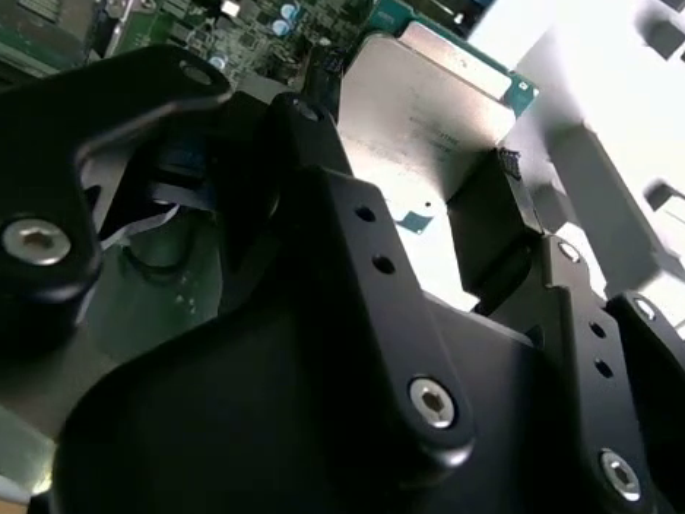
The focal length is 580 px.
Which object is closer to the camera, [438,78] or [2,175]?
[2,175]

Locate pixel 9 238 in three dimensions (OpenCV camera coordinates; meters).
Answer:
(-0.036, -0.002, 0.064)

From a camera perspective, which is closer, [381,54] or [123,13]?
[381,54]

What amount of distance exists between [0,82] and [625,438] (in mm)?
363

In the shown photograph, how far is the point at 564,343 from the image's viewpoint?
0.307 feet

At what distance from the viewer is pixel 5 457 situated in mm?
65

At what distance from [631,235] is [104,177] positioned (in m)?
0.255

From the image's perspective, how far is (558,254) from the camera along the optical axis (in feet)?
0.400

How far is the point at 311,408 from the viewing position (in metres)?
0.070

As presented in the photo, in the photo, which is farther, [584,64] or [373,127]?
[584,64]

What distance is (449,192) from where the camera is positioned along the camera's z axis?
159 millimetres

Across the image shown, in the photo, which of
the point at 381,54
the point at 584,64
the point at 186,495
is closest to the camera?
the point at 186,495

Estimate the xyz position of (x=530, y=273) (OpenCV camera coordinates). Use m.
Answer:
(0.040, 0.004, 0.122)

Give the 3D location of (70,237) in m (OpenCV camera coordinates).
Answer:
(-0.031, -0.002, 0.068)

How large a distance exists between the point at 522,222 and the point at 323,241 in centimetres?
6.5

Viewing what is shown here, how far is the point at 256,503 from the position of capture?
0.059 m

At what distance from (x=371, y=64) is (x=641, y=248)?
0.615 ft

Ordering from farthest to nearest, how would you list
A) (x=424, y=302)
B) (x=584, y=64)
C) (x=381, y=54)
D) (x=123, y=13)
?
(x=584, y=64)
(x=123, y=13)
(x=381, y=54)
(x=424, y=302)

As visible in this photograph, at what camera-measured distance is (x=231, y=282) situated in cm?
10.5

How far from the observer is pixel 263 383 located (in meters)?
0.070

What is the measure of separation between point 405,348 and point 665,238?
0.407 meters

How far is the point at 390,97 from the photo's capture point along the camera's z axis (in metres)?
0.141

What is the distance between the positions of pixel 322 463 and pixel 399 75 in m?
0.099
